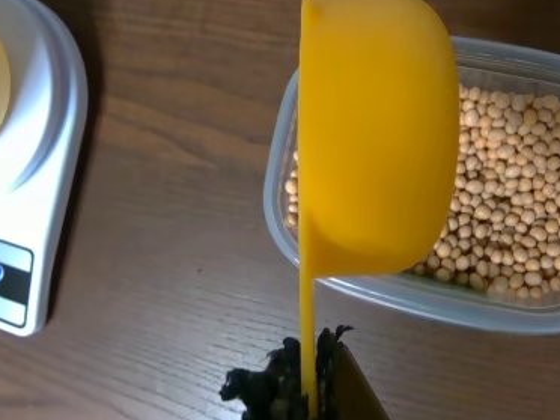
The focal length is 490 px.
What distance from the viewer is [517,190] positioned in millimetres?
235

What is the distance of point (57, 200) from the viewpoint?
12.51 inches

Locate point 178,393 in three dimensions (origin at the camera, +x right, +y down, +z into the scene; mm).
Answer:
(-65, 118, 316)

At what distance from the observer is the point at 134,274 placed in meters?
0.324

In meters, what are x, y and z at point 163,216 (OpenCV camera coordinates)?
(-0.075, 0.004, 0.319)

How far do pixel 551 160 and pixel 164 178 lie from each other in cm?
22.3

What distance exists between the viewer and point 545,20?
26.1 cm

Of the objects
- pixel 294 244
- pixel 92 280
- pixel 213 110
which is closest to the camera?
pixel 294 244

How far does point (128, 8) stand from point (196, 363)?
23.7cm

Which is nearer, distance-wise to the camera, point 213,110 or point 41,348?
point 213,110

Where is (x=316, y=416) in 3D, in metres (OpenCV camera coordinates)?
(0.005, 0.030, 0.072)

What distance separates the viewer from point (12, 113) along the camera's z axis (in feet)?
0.988

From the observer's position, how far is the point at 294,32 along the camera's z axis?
29.7 cm

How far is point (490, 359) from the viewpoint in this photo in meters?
0.267

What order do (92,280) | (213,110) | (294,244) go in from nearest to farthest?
(294,244) < (213,110) < (92,280)

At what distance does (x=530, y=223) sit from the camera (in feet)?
0.749

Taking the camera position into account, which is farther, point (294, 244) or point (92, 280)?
point (92, 280)

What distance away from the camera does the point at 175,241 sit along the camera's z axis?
1.039ft

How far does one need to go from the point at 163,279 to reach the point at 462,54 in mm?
220

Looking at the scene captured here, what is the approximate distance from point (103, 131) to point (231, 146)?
9.1 centimetres

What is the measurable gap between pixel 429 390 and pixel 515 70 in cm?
17.9

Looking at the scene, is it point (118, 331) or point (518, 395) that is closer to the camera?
point (518, 395)

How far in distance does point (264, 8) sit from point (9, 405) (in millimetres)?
323
